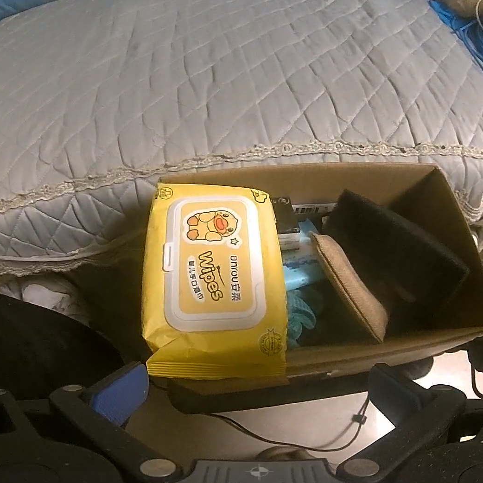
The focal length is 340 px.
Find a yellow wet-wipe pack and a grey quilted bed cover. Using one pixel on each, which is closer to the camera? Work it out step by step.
Yellow wet-wipe pack: pixel (213, 284), depth ≈ 20.9 cm
Grey quilted bed cover: pixel (28, 162), depth ≈ 28.7 cm
Compare the depths: 20.9 < 28.7
Closer: yellow wet-wipe pack
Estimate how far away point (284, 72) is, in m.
0.35
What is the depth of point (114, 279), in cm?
41.7
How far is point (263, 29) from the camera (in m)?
0.39
